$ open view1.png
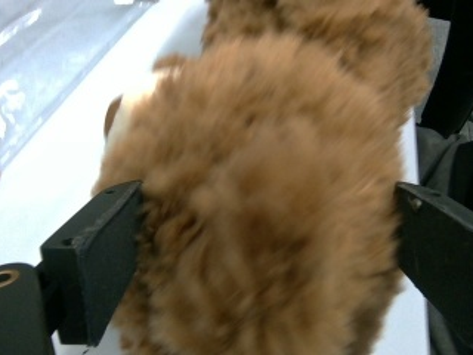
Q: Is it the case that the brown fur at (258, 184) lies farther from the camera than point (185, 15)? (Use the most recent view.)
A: no
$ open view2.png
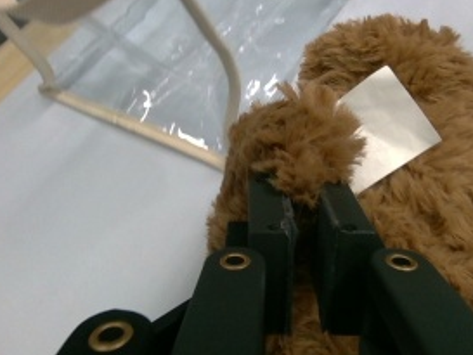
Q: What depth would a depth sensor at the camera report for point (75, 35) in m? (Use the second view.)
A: roughly 0.396 meters
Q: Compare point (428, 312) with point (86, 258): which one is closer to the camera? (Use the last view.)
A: point (428, 312)
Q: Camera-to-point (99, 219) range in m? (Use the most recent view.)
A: roughly 0.287 meters
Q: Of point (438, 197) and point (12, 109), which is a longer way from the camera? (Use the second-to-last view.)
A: point (12, 109)
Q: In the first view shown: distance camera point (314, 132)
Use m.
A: roughly 0.086 meters
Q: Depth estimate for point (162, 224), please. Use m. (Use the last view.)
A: roughly 0.279 meters
